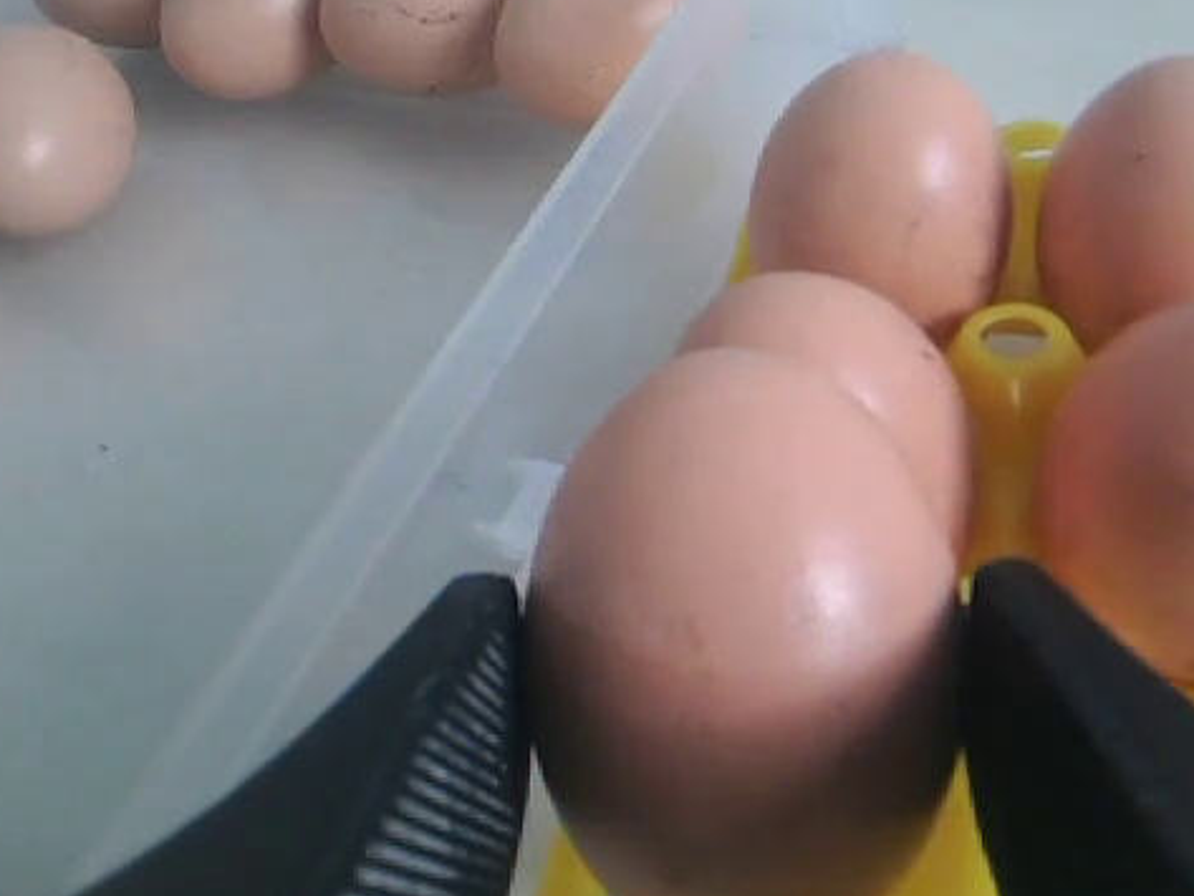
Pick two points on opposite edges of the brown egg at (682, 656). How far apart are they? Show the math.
Actual size ≈ 3.7 cm
Edge pixels: (528, 656), (955, 656)
Apparent size = 955 - 528 = 427 px
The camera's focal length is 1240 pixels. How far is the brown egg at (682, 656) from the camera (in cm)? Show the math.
Distance from the camera = focal length * actual size / apparent size = 1240 * 3.7 / 427 = 10.7 cm
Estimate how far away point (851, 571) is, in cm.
10.2
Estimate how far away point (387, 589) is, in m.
0.146
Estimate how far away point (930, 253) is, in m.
0.178
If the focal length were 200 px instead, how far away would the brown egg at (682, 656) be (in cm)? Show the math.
Distance from the camera = focal length * actual size / apparent size = 200 * 3.7 / 427 = 1.7 cm
